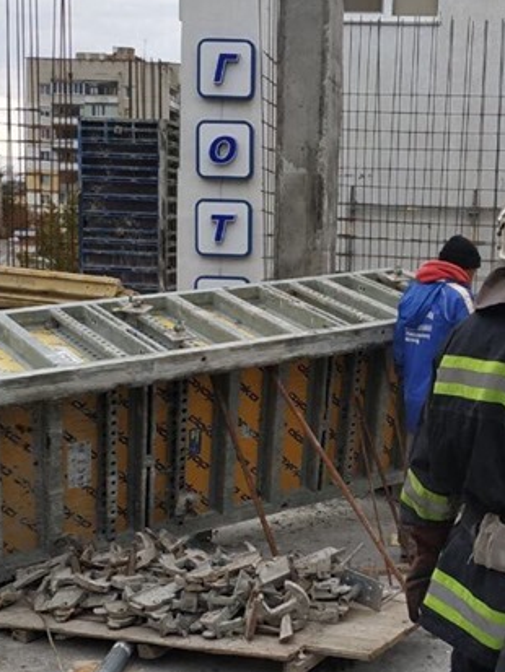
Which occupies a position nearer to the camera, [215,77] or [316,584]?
[316,584]

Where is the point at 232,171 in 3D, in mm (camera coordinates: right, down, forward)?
(-221, -1899, 13331)

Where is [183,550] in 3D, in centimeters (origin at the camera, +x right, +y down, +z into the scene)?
(-35, 109, 570)

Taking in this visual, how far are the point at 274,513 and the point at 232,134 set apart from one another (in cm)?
751

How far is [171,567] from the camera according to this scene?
5.43 metres

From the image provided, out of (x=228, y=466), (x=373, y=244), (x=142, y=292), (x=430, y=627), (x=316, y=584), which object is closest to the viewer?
(x=430, y=627)

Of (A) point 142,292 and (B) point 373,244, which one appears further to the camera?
(A) point 142,292

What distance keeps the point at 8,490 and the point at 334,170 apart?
5.03 metres

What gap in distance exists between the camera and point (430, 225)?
12.6 meters

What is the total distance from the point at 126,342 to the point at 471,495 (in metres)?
3.42

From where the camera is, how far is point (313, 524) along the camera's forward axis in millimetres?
7153

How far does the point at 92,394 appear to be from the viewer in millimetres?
5706

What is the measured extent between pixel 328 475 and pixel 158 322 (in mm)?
1456

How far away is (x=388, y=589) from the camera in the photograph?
5.63m

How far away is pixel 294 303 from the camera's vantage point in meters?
7.21

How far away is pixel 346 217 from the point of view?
12.8 m

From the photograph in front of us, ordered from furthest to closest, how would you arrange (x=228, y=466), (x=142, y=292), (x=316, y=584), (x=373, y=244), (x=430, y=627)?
(x=142, y=292) → (x=373, y=244) → (x=228, y=466) → (x=316, y=584) → (x=430, y=627)

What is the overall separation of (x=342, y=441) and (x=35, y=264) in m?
10.8

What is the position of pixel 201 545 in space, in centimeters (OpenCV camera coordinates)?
(-29, 118, 634)

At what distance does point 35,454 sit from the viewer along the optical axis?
555 cm

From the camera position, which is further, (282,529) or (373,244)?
(373,244)

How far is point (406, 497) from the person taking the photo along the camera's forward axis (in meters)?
3.16

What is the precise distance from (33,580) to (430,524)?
2.88 meters
